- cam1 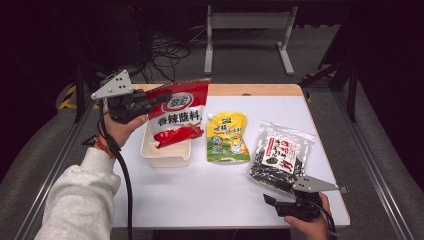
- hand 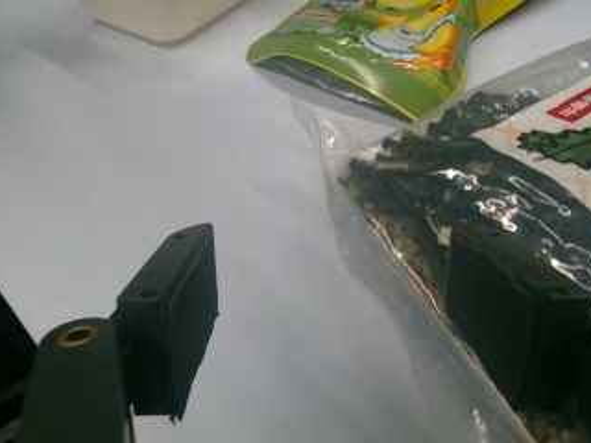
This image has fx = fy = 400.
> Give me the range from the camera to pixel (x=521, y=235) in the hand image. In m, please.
Its depth is about 0.128 m.
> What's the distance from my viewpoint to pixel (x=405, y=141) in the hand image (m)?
Approximately 0.176 m.
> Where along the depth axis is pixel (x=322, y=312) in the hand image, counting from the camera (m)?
Maybe 0.158 m.
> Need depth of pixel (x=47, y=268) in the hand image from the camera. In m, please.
Approximately 0.196 m.
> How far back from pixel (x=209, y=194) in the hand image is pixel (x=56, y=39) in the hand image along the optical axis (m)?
By about 0.143 m.
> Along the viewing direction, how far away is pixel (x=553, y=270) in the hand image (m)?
Roughly 0.073 m from the viewpoint.
